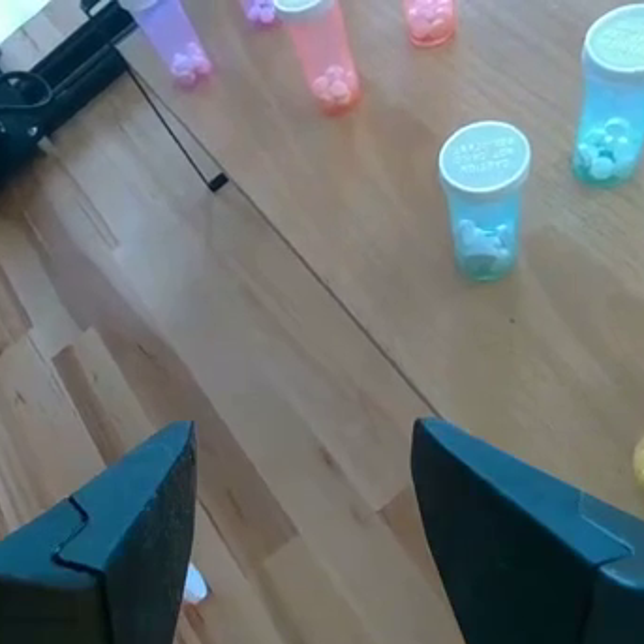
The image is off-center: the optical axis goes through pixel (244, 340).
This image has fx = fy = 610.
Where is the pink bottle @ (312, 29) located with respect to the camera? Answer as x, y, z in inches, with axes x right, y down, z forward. [0.9, -5.0, 9.8]
